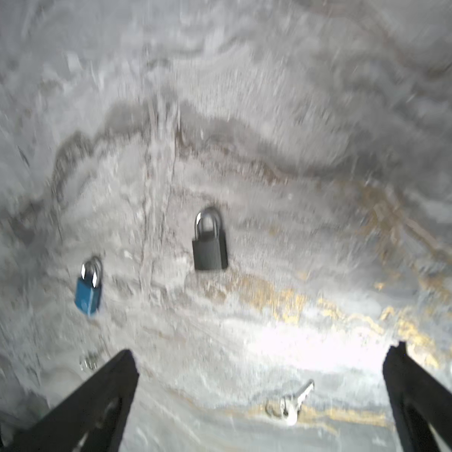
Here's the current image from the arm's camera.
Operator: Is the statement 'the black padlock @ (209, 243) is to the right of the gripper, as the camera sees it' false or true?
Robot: False.
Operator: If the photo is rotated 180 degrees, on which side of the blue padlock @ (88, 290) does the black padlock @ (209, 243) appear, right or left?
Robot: Left.
